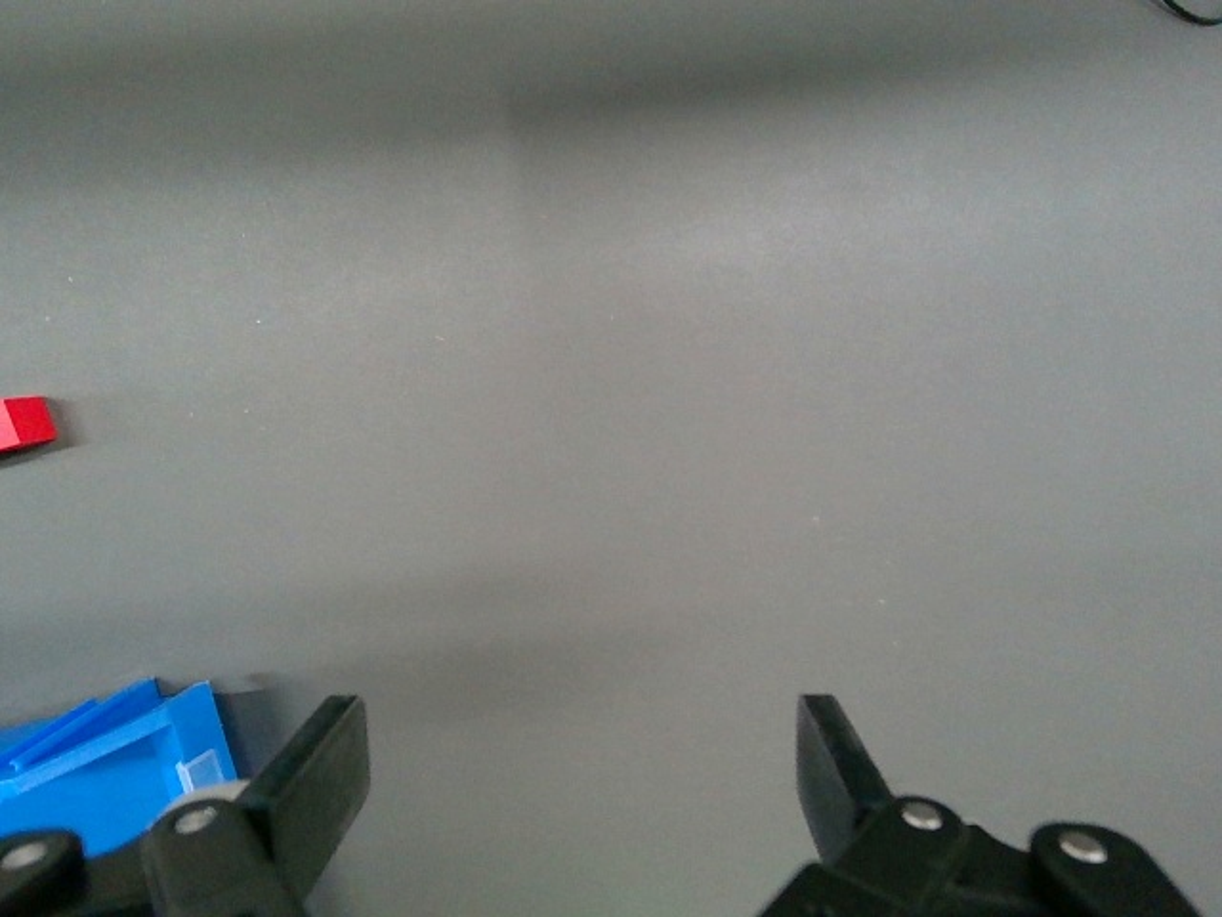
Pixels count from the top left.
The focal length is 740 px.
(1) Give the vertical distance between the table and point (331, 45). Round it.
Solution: ~0 cm.
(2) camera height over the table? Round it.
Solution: ~57 cm.
